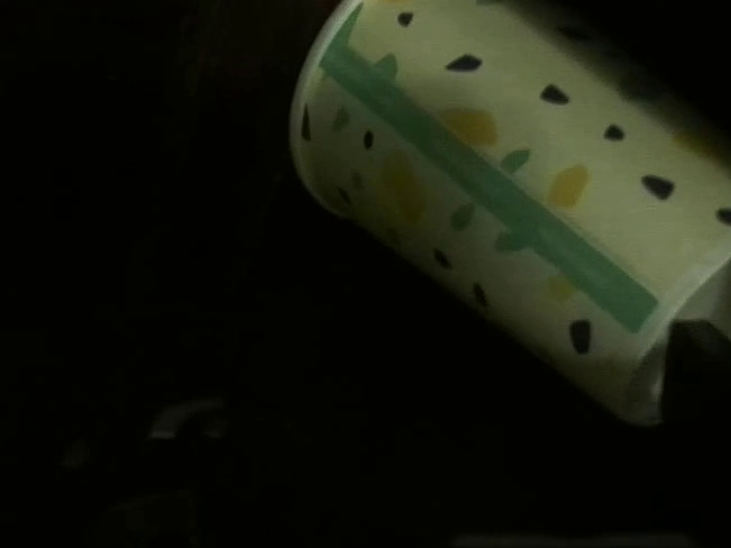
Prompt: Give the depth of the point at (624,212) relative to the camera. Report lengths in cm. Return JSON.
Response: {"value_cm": 16.9}

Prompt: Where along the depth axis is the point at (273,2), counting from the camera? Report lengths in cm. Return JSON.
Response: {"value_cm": 19.8}

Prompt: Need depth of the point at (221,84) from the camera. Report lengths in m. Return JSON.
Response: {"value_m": 0.206}

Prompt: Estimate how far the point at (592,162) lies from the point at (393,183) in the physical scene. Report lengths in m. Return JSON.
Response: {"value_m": 0.047}

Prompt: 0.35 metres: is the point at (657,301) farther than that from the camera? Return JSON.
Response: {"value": false}

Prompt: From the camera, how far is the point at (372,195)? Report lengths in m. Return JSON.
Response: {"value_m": 0.205}

